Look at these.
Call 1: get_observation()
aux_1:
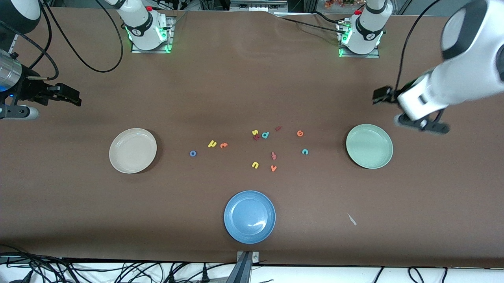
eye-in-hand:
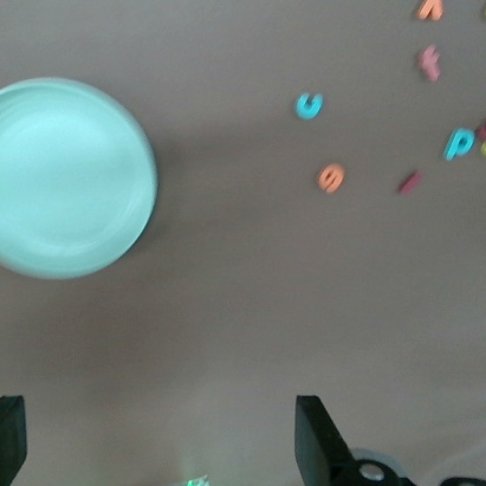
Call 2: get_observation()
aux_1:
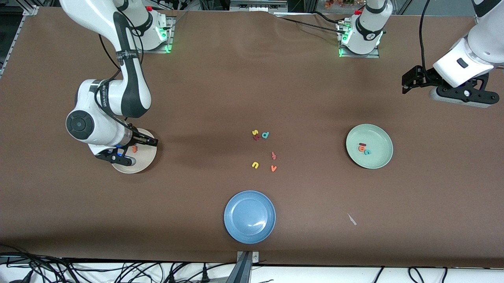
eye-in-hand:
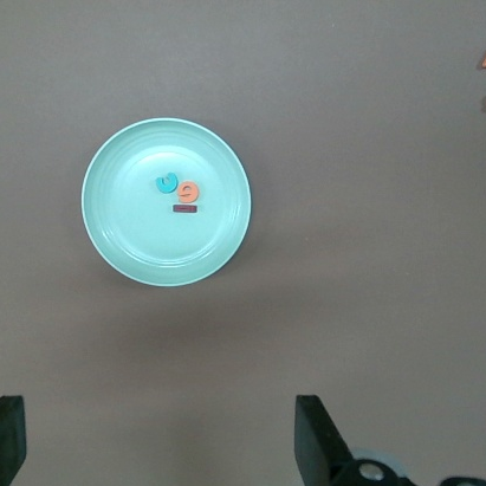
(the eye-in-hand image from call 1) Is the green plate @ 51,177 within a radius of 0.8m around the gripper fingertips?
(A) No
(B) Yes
(B) Yes
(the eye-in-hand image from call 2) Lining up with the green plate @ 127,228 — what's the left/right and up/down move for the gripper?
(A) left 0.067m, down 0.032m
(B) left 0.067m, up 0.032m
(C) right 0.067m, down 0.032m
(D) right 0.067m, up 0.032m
(B) left 0.067m, up 0.032m
